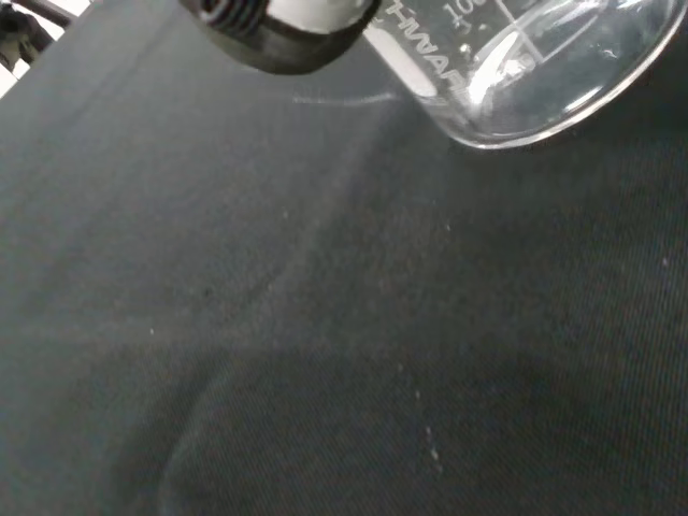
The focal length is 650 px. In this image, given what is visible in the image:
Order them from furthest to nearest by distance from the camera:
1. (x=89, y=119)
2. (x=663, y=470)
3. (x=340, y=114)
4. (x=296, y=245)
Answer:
(x=89, y=119) > (x=340, y=114) > (x=296, y=245) > (x=663, y=470)

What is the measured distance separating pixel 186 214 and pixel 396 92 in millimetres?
87

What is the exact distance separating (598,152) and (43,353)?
191 millimetres

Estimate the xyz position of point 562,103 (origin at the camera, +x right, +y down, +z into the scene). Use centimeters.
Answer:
(4.8, -3.5, 14.8)

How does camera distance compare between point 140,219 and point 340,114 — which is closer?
point 340,114

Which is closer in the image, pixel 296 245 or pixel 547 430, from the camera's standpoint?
pixel 547 430

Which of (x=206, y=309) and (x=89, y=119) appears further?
(x=89, y=119)

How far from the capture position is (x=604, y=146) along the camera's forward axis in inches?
5.60

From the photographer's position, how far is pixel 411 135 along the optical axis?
0.613ft

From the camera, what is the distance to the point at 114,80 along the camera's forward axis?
0.412 m

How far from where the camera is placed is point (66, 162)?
0.359 m

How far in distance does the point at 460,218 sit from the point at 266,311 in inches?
2.25

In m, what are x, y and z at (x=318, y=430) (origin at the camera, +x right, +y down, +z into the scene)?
(-0.006, 0.036, 0.137)

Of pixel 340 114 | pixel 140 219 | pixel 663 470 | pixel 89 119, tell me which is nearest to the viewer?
pixel 663 470

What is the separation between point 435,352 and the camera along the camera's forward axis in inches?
5.23

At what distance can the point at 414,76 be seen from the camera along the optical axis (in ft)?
0.505

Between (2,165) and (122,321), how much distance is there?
28.3 cm

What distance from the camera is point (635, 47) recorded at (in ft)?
0.459

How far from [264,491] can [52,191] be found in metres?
0.258

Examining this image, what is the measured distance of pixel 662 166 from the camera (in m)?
0.130

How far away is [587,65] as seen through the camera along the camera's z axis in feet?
0.475

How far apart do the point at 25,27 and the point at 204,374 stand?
338.0cm

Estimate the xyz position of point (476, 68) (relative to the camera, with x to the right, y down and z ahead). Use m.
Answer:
(0.030, -0.044, 0.153)
